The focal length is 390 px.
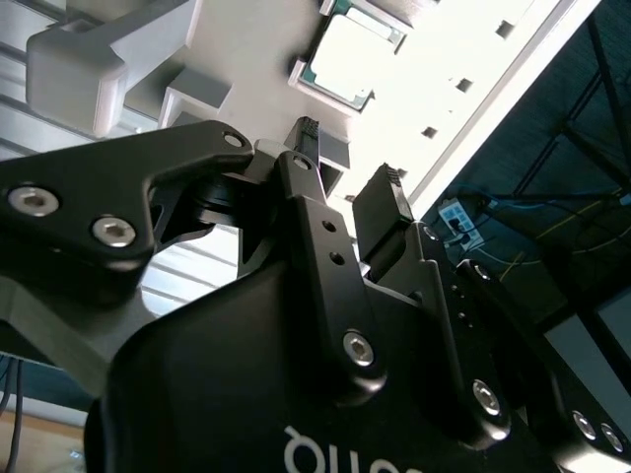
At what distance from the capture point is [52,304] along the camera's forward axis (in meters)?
0.065

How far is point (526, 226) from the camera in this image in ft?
4.385

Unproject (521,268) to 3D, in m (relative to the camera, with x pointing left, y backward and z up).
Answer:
(-0.784, -1.467, -0.126)

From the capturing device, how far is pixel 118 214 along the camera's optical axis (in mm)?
72

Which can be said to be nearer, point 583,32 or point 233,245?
point 233,245

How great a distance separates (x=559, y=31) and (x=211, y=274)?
1.136ft

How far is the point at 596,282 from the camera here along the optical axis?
4.953ft

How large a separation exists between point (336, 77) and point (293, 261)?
0.196 m

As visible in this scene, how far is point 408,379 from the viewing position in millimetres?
79

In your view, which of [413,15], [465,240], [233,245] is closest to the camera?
[413,15]

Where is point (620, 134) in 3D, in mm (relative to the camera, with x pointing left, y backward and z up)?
(-711, -893, 233)

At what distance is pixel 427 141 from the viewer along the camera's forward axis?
0.300 metres

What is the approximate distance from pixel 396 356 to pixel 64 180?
7.4 cm

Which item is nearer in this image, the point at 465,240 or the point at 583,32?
the point at 583,32

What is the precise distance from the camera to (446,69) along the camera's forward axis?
0.267 m

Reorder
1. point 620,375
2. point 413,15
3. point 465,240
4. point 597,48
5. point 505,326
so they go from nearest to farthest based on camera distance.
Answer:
point 505,326 < point 413,15 < point 597,48 < point 620,375 < point 465,240

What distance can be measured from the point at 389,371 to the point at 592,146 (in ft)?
4.180

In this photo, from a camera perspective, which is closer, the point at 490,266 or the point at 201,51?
the point at 201,51

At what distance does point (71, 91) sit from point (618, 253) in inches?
69.50

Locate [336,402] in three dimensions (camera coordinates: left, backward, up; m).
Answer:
(-0.004, -0.066, -0.028)

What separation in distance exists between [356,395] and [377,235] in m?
0.082

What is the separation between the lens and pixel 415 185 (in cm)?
32.4

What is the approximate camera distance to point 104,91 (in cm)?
13.6
